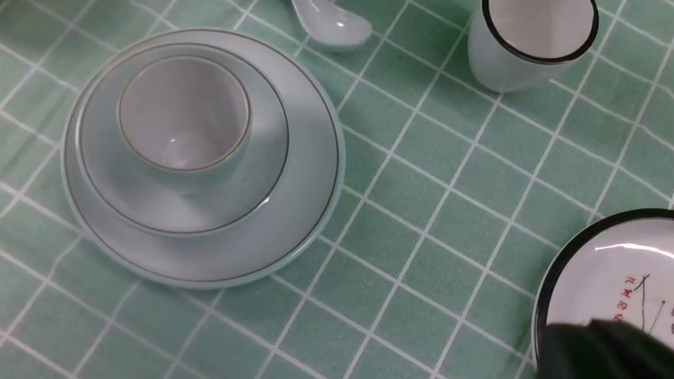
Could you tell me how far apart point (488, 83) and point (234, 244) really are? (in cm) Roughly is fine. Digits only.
21
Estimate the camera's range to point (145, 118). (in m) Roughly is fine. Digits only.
0.40
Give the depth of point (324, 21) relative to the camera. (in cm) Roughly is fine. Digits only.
51
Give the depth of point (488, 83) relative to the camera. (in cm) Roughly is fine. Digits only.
50
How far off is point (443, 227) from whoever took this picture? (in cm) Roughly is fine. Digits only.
48
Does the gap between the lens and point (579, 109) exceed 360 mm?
yep
